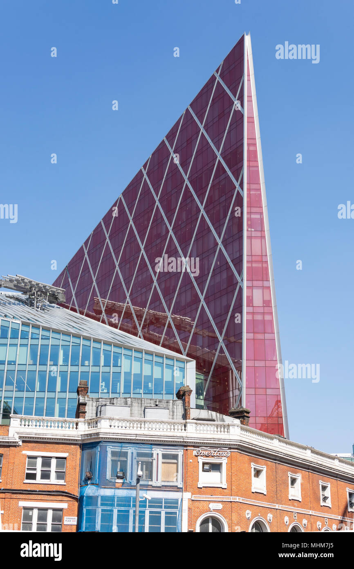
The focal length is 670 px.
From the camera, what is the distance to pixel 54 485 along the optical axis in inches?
1785

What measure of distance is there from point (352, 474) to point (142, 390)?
93.1 feet

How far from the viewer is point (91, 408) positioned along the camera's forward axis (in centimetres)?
5431

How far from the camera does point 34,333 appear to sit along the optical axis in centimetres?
7475

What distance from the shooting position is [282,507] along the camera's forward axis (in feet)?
157

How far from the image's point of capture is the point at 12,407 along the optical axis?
7112cm

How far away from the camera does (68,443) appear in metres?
46.6

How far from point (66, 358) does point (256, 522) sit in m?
34.6

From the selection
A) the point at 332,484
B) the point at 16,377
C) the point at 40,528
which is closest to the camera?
the point at 40,528

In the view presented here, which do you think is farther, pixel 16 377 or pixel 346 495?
pixel 16 377

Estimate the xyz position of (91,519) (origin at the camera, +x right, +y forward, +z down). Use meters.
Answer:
(-5.57, 43.47, 15.26)

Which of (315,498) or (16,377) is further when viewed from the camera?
(16,377)

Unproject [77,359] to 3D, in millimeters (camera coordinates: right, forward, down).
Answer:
(-11144, 74875, 8353)

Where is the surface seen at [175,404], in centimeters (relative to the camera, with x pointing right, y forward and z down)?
(-12, 5434, 972)

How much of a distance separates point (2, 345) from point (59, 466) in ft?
98.9

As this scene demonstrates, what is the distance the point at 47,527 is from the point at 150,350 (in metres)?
36.0

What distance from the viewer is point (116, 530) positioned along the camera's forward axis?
141 feet

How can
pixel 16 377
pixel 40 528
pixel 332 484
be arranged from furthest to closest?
1. pixel 16 377
2. pixel 332 484
3. pixel 40 528

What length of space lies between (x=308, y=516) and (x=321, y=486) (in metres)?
3.46

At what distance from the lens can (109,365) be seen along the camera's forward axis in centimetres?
7606

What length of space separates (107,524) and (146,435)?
20.4 ft

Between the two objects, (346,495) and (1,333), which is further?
(1,333)

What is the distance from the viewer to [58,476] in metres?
45.8
